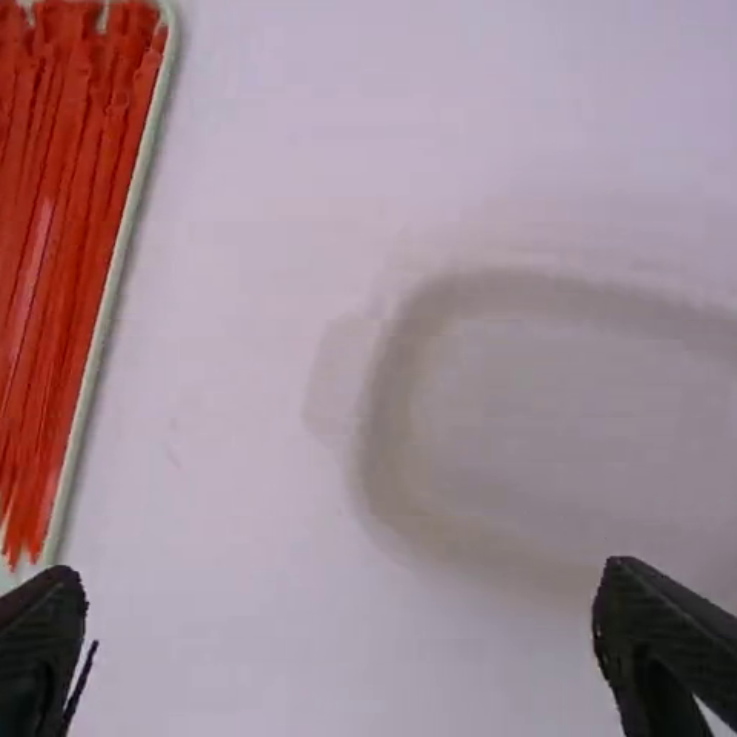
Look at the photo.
**Question:** How far should I advance the hand so its fingertips are level with the white dish seen at [582, 429]? Give it in centimeters.
**Answer:** 17.2 cm.

**Question:** Please say if the white dish seen at [582, 429] is on the left or right of the tool.
**Answer:** Going by the photo, right.

